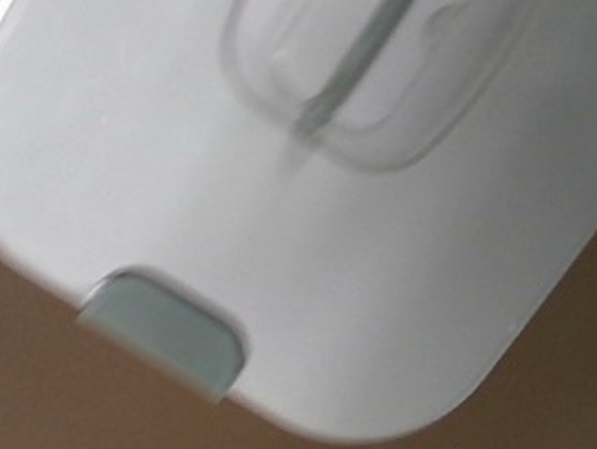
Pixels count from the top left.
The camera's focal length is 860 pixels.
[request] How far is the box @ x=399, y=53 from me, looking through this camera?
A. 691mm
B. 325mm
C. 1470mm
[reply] B.
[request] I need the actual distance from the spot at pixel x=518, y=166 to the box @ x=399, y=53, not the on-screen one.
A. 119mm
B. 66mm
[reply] B.
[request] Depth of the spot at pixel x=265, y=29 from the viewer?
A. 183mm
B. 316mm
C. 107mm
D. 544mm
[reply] B.
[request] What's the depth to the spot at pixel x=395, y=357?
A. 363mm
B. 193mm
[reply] A.
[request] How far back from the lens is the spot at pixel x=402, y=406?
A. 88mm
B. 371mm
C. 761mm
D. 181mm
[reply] B.
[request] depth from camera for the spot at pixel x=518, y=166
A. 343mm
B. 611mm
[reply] A.
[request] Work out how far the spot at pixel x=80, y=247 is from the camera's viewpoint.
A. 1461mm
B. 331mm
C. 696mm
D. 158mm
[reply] B.
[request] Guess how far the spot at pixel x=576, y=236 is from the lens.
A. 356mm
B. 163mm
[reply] A.
